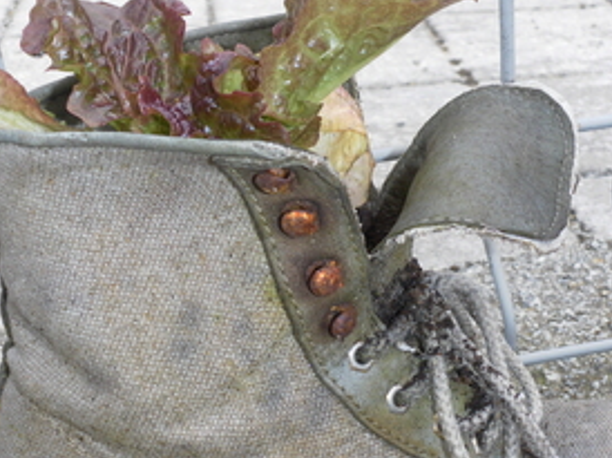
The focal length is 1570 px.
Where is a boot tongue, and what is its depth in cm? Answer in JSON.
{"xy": [483, 170], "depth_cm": 61.0}
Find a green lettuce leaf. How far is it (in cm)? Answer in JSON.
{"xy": [351, 23], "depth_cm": 62.9}
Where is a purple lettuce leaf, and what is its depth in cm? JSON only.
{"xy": [115, 54], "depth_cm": 65.9}
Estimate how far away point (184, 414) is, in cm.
65.2
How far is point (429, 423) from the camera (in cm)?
67.9
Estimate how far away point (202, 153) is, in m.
0.608
